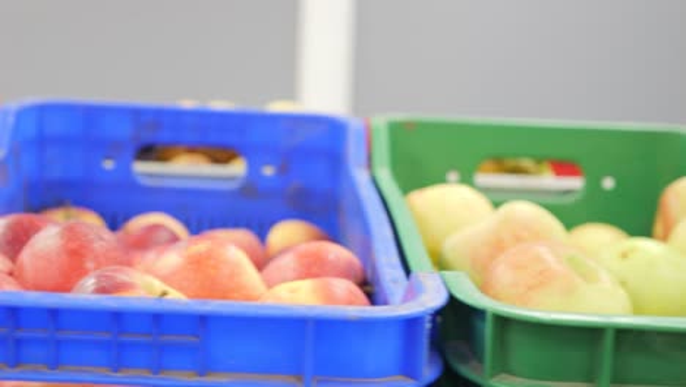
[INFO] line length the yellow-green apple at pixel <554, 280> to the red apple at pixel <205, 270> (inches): 7.9
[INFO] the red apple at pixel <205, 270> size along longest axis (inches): 2.8
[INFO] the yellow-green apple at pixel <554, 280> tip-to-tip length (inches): 3.2
